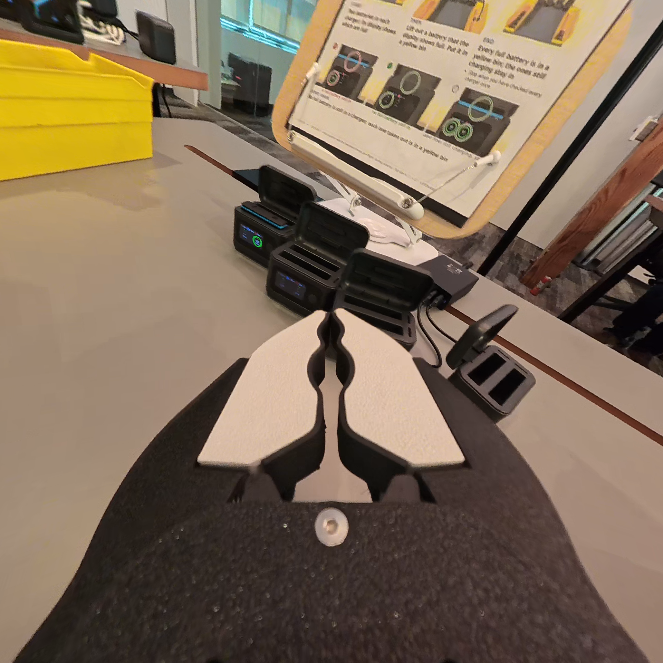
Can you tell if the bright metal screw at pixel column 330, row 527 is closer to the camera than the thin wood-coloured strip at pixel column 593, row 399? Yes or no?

Yes.

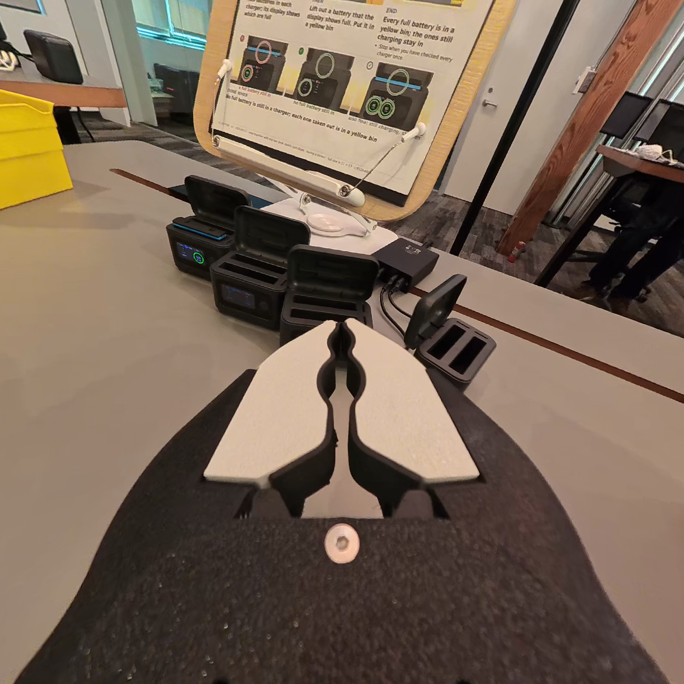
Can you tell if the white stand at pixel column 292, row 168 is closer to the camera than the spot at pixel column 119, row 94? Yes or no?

Yes.

